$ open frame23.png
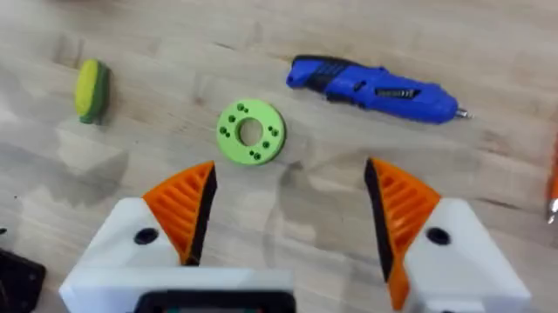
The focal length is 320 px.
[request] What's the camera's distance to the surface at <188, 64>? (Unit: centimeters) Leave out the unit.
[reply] 44.8
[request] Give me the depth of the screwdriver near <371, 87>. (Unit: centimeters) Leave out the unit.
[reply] 37.4
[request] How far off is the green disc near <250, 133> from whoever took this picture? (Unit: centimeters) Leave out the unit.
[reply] 42.9
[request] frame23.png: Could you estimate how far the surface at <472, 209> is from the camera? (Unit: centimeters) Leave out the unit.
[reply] 39.0
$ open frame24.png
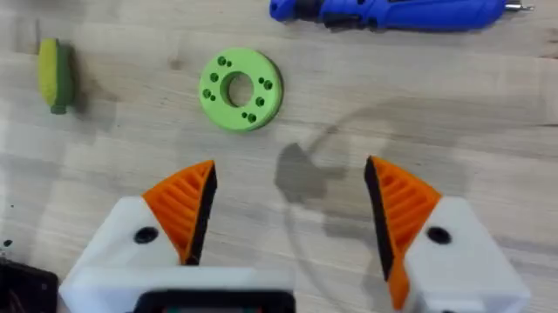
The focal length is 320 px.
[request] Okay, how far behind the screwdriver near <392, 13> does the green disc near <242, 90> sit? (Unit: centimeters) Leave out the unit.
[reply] 7.2
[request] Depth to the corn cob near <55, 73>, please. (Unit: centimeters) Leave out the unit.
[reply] 37.6
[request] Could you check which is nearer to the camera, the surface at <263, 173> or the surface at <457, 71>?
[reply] surface at <457, 71>
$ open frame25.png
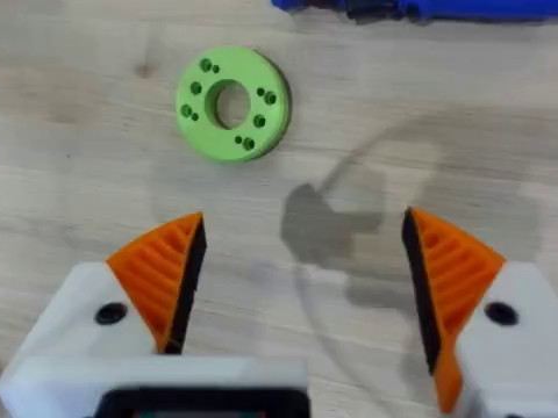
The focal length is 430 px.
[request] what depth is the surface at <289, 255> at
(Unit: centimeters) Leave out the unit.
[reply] 34.8
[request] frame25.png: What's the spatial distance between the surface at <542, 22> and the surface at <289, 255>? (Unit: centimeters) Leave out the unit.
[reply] 24.6
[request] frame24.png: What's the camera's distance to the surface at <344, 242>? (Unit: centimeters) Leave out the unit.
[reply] 34.0
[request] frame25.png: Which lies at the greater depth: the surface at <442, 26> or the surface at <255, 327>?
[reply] surface at <255, 327>
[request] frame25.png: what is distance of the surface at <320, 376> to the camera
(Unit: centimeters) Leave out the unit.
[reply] 35.5
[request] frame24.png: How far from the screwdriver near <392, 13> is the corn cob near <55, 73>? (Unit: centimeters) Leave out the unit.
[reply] 37.9
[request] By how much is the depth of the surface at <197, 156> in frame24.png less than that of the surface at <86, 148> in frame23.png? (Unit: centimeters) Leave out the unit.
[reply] 9.0
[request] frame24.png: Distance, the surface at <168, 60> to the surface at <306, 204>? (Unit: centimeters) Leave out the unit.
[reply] 23.0
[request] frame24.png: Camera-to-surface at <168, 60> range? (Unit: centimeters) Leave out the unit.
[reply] 37.1
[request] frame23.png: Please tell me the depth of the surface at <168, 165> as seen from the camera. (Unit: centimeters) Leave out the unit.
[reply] 44.4
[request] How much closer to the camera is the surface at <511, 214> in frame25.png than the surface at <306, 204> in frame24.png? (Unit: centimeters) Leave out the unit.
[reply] 4.6
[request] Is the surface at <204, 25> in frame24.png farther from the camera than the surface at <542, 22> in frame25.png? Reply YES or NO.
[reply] YES
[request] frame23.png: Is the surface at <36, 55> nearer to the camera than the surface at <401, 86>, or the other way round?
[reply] surface at <401, 86>
